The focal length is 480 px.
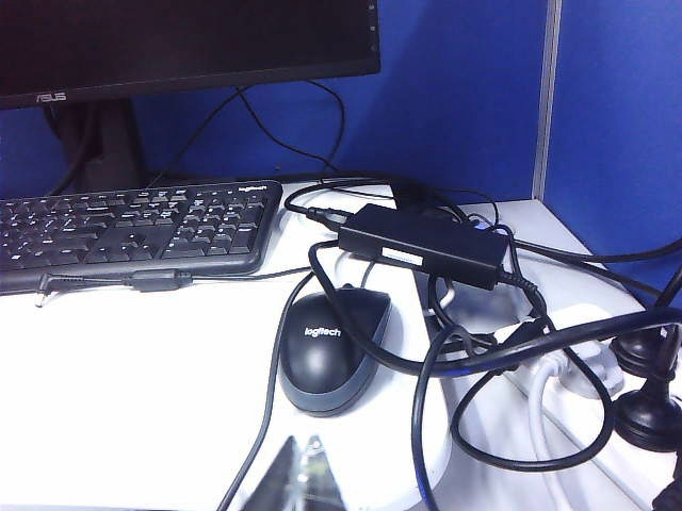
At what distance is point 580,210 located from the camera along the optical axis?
535 mm

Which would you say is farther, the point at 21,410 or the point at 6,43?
the point at 6,43

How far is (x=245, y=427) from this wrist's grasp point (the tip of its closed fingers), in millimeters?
172

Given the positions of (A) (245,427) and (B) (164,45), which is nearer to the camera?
(A) (245,427)

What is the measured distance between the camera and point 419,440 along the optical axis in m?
0.165

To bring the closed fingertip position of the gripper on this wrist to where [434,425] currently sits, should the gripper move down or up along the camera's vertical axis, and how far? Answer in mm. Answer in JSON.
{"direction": "down", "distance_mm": 47}

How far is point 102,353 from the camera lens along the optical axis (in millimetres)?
325

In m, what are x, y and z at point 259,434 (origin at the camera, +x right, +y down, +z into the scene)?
(-0.044, 0.091, 0.244)

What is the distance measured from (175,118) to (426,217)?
1.225 feet

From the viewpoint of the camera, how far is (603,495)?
245 millimetres

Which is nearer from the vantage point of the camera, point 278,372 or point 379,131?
point 278,372

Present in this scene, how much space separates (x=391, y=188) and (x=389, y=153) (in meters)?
0.062

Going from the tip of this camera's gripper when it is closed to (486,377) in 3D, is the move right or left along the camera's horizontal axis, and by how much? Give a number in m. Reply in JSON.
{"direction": "right", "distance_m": 0.091}

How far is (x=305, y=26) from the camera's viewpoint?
1.401 ft

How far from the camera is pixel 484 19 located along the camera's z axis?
56.4 cm

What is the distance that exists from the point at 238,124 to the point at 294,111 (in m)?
0.074

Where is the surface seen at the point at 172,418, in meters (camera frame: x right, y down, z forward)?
(-0.095, 0.090, 0.264)

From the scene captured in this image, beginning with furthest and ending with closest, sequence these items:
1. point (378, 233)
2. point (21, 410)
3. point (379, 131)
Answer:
point (379, 131)
point (378, 233)
point (21, 410)

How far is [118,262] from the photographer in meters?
0.406

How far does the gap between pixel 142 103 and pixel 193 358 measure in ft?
1.375

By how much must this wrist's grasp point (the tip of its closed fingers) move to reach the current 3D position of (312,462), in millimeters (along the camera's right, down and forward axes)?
(-7, 60, 131)

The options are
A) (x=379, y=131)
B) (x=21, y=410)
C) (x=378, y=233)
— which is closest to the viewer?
(x=21, y=410)

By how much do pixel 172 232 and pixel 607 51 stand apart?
43.3 centimetres

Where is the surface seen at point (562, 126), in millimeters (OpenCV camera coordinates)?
(251, -149, 569)

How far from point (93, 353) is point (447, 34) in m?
0.497

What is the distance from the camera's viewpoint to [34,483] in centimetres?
23.6

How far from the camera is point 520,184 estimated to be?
0.652 meters
